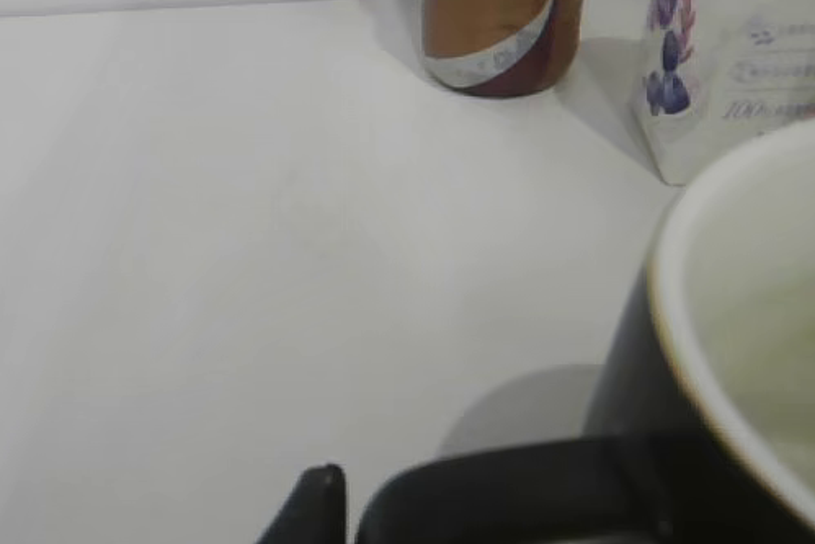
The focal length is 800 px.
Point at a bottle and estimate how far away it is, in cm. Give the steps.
Location: (502, 4)
Endpoints: (423, 22), (578, 22)
Span in pixels = 578 - 423 = 155 px
Actual span ≈ 5.2 cm
Distance = focal length * actual span / span in pixels = 800 * 5.2 / 155 = 26.8 cm
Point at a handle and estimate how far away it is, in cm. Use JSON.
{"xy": [469, 541], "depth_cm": 7.9}
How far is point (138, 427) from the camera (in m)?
0.182
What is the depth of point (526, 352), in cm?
19.2
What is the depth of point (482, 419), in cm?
17.7
